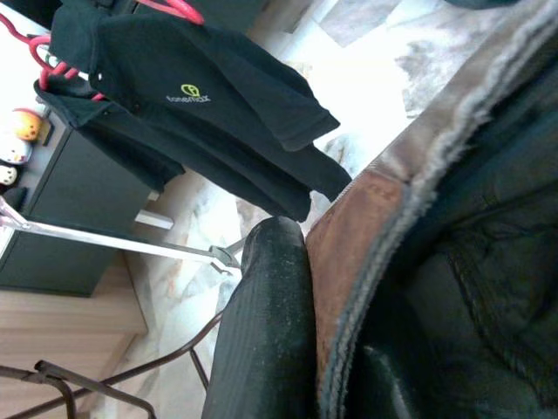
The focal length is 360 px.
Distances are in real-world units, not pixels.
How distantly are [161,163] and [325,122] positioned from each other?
1.386 feet

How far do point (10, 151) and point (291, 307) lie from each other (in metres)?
1.517

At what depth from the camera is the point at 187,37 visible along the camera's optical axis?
0.393 meters

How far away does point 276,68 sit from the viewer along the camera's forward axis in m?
0.448

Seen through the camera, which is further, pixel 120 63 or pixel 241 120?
pixel 241 120

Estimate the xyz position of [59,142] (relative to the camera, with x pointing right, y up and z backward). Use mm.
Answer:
(-644, 179, -1012)

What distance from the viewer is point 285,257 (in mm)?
67

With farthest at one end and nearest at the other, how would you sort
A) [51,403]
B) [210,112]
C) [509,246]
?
[51,403]
[210,112]
[509,246]

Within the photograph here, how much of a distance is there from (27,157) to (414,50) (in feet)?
4.407

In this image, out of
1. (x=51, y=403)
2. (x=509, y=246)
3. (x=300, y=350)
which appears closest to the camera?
(x=300, y=350)

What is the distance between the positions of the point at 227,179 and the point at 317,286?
2.113 feet

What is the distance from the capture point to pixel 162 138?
600mm

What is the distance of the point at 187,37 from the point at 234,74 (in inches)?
2.58

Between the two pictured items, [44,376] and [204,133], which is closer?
[204,133]

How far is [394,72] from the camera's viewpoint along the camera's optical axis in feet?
3.126

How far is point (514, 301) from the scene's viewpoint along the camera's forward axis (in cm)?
10.5

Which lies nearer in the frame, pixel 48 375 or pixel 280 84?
pixel 280 84

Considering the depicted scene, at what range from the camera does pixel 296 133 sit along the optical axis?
47.8cm

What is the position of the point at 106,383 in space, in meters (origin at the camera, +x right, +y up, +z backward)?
(-0.452, -0.468, -0.896)

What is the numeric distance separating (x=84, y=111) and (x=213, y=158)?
0.217m

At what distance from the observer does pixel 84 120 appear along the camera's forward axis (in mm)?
546

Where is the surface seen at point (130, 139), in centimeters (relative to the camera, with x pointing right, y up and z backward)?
(-28.7, 12.4, -66.5)

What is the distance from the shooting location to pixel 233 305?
0.064m
